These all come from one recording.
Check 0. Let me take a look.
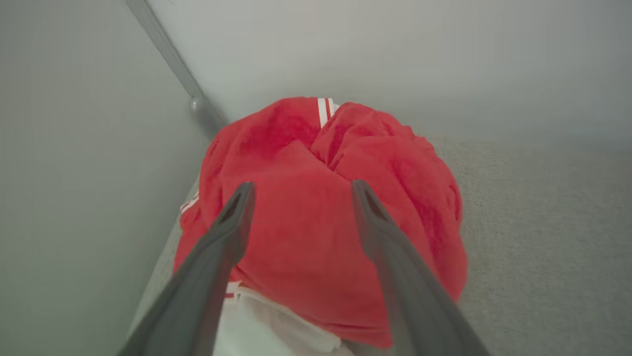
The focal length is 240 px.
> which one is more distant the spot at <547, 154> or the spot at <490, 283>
The spot at <547, 154>.
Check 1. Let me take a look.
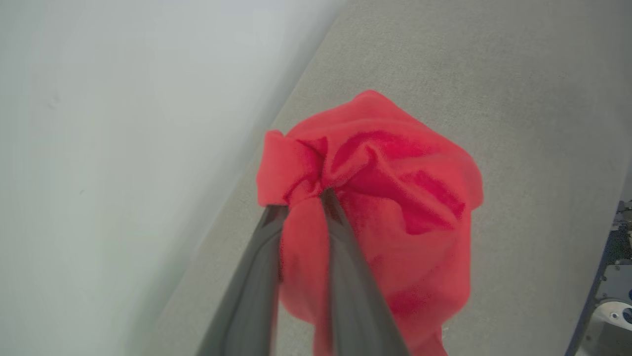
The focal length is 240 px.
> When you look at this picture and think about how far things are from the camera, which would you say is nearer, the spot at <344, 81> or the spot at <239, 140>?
The spot at <344, 81>.
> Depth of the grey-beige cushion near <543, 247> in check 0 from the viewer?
About 8.0 in.
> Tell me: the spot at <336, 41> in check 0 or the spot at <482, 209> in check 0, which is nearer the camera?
The spot at <482, 209> in check 0.
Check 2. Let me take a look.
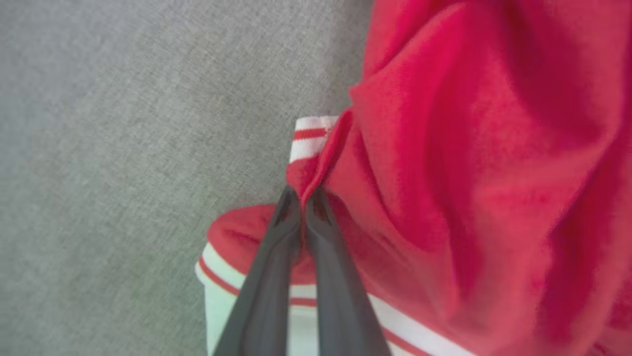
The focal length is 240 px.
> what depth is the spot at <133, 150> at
About 4.2 in.
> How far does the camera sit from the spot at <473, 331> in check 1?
About 11.1 in.
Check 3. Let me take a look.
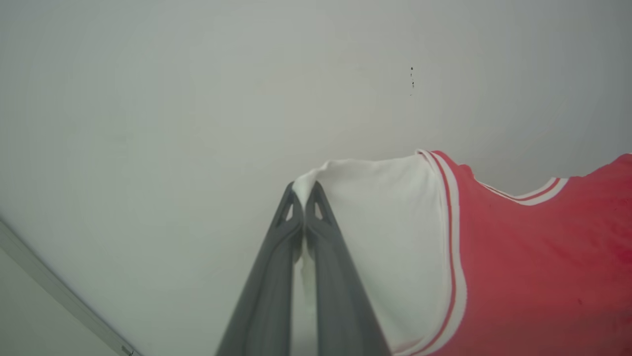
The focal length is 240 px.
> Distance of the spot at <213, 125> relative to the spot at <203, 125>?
About 0.5 in.
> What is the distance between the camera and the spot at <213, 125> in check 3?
About 12.8 in.
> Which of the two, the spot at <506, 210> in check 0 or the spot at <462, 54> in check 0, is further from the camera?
The spot at <462, 54> in check 0.
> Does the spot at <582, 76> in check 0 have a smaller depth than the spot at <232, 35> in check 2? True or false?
False.
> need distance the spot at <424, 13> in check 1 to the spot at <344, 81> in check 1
About 7.9 in.
